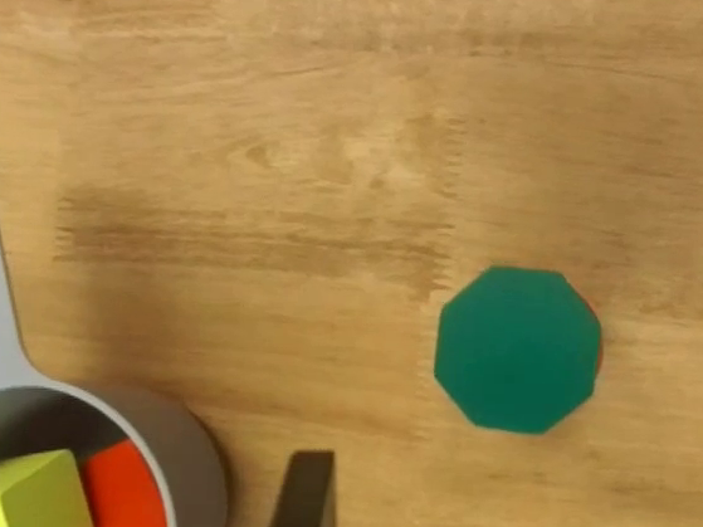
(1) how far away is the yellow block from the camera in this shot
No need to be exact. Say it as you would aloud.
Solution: Twenty-six centimetres.
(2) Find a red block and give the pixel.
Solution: 127,504
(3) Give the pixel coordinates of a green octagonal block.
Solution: 517,352
